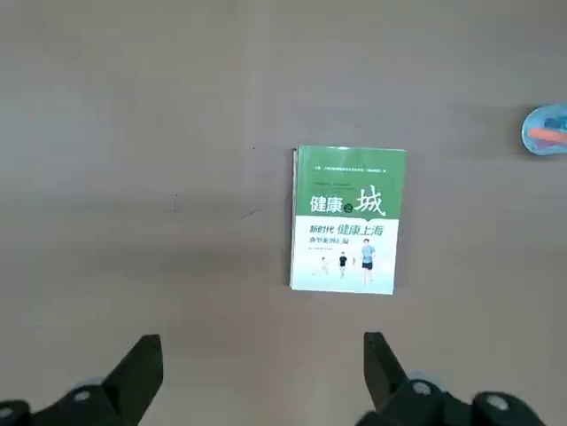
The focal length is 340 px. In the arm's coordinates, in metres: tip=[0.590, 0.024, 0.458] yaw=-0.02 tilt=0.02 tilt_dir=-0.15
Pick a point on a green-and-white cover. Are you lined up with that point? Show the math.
Green-and-white cover: at (347, 188)
Where the gripper would land: (275, 215)
Error right in the picture ≈ 0.117 m
Error up in the picture ≈ 0.047 m
Picture right, in the arm's axes = (cos(yaw), sin(yaw)) = (cos(-0.02), sin(-0.02)) = (1.000, -0.020)
Picture up, in the arm's axes = (-sin(yaw), cos(yaw)) = (0.020, 1.000)
Move = error right × picture right + error up × picture up = 0.117 × (1.000, -0.020) + 0.047 × (0.020, 1.000) = (0.118, 0.045) m
Goal = tip + move = (0.590, 0.024) + (0.118, 0.045) = (0.708, 0.069) m
Distance to move = √(0.118² + 0.045²) = 0.126 m
Lined up (within 0.02 m)? 0.126 ≥ 0.02, so no
